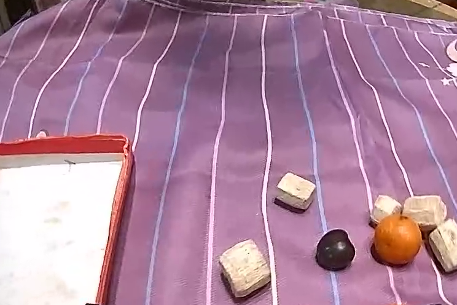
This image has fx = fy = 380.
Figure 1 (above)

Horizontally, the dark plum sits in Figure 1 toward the right.
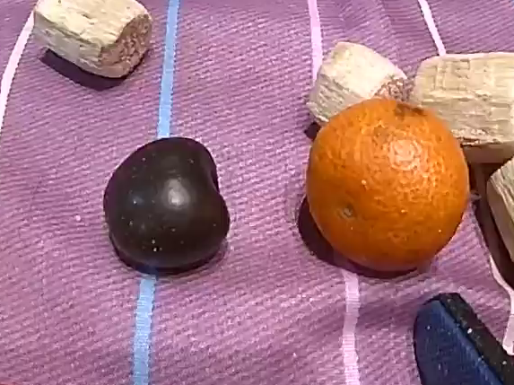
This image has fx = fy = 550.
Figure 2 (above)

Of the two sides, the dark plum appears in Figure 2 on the left.
